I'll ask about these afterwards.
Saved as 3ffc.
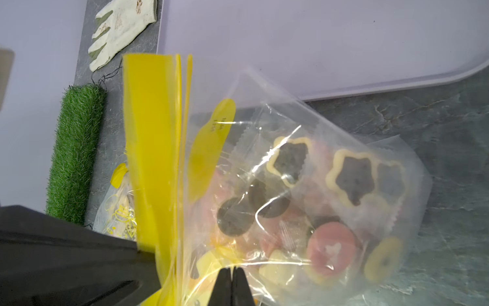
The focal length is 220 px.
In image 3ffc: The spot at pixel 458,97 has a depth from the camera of 169 millimetres.
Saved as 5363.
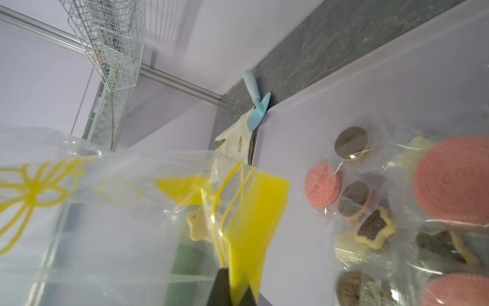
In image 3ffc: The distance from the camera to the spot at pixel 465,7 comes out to 172 millimetres.
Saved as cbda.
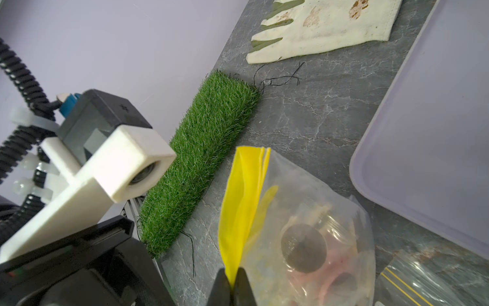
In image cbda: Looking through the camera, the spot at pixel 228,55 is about 526 millimetres away.
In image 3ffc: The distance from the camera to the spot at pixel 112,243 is 86 millimetres.
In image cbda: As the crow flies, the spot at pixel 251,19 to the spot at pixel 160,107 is 295 millimetres.
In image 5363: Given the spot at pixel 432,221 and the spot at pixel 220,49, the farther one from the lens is the spot at pixel 220,49.
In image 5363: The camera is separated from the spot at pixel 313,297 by 216 millimetres.
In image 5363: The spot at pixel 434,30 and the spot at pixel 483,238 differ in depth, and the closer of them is the spot at pixel 483,238.
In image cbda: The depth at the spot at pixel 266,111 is 379 millimetres.
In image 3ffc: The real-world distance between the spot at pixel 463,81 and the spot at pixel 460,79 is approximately 3 millimetres.
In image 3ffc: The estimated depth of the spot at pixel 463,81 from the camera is 169 millimetres.
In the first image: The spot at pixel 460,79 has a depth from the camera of 169 millimetres.
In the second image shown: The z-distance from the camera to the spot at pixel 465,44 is 163 millimetres.
